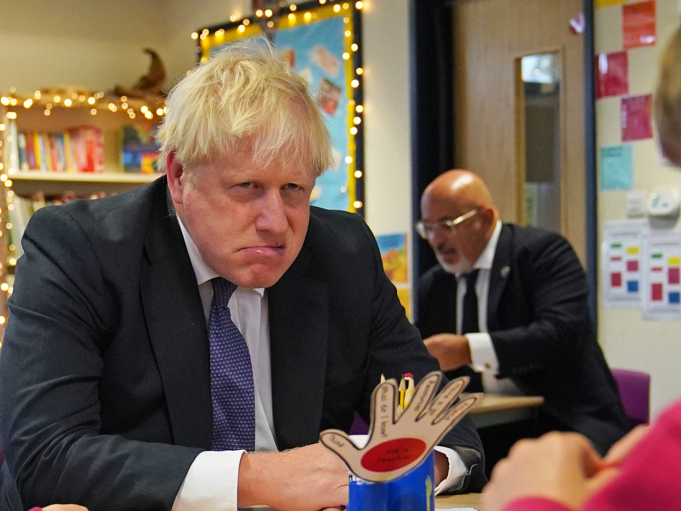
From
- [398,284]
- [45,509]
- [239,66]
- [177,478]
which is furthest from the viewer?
[398,284]

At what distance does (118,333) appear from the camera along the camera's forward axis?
1.98 m

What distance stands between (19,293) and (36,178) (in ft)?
16.6

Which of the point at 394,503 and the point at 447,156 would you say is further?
the point at 447,156

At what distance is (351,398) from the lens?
7.23 ft

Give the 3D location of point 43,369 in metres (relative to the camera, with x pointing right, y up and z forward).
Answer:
(-0.45, -0.17, 1.85)

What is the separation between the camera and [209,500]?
1713 millimetres

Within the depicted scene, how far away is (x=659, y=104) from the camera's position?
72 cm

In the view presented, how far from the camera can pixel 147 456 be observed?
5.74 ft

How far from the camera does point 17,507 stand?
1.87m

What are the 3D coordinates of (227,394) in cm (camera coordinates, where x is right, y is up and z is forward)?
(-19, -23, 201)

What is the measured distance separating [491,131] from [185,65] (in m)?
2.46

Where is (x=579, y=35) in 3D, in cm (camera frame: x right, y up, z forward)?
(102, 94, 541)

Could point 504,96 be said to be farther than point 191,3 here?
No

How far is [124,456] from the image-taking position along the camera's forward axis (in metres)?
1.74

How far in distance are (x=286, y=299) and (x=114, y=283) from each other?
31cm

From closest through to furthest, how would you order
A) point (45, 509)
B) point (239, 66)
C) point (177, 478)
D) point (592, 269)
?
point (45, 509), point (177, 478), point (239, 66), point (592, 269)

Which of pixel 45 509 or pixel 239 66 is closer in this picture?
pixel 45 509

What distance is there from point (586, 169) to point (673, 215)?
461 millimetres

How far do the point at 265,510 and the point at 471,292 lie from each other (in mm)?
2669

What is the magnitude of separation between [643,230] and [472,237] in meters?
0.97

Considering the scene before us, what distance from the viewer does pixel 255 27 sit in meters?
6.96

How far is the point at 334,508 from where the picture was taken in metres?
1.72
